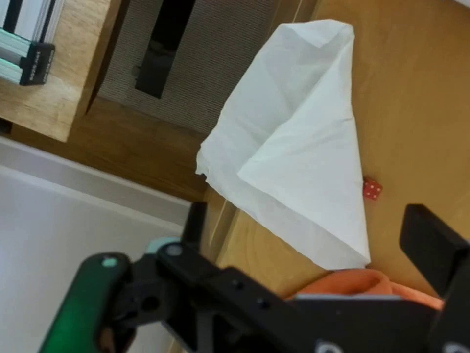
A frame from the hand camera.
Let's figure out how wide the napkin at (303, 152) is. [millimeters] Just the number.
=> 144
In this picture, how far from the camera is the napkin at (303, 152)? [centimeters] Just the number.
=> 31.6
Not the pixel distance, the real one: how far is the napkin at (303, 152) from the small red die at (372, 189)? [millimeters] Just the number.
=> 79
